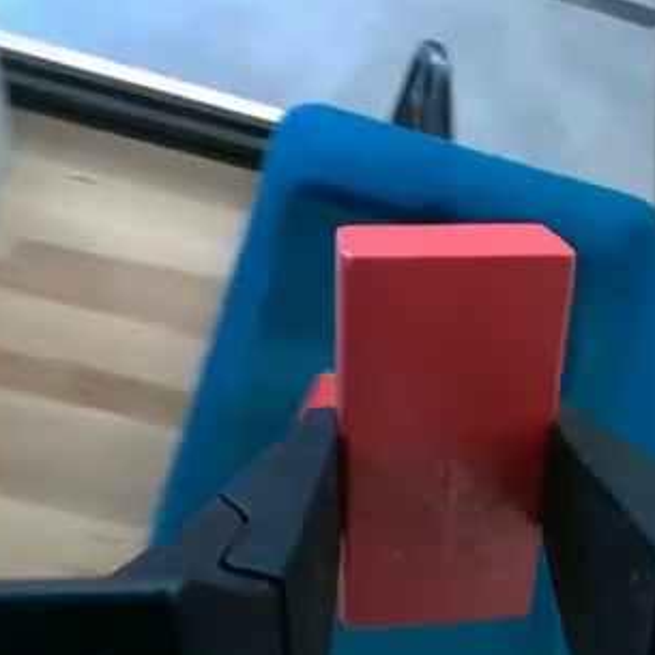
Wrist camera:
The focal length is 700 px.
[INFO] the orange-red block at column 452, row 290 span across: 1 in
[INFO] est. length of the orange-red block at column 452, row 290: 2 in
[INFO] depth to the blue bin: 14 in
[INFO] estimated depth of the orange-red block at column 452, row 290: 3 in
